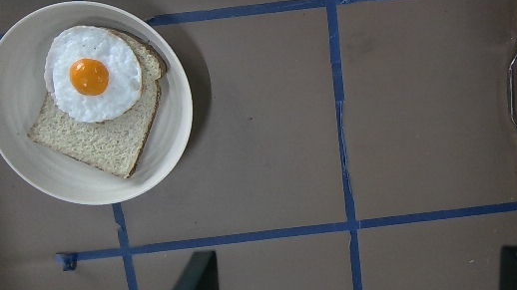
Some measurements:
Prompt: Which way, and how far, should the hand shift sideways to be centered on the bread seen at (110,145) in millimetres? Answer in a sentence.
Response: To line the gripper up with the bread seen at (110,145), it needs to move 221 mm to the left.

Prompt: Looking at this frame, should the TCP go left to align with the plate seen at (65,178)? Reply YES or NO.
Response: YES.

Prompt: Need depth of the bread seen at (110,145) from the camera. Report lengths in millimetres. Answer in a sentence.
Response: Measured from the camera, the bread seen at (110,145) is 457 mm away.

Prompt: What's the lateral misalignment of the fried egg seen at (92,67) relative to the jaws in millimetres? Answer in a sentence.
Response: Measured sideways from the fingers, the position of the fried egg seen at (92,67) is 227 mm to the left.

Prompt: how far away is the fried egg seen at (92,67) from the camera in this shot
Report lengths in millimetres. Answer in a sentence.
Response: From the viewpoint of this photo, the fried egg seen at (92,67) is 434 mm away.

